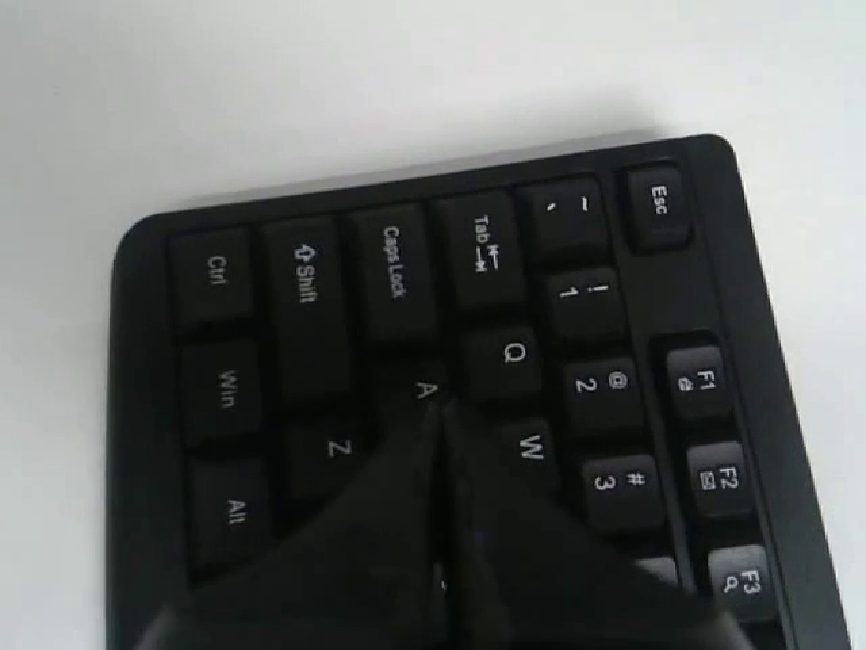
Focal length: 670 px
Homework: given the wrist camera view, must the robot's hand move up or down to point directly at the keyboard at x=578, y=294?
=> up
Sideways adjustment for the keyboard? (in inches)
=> 1.1 to the right
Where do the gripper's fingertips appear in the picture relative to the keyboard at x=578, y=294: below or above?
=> below
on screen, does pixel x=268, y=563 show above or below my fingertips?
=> below
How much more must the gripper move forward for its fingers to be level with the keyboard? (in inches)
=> 1.1
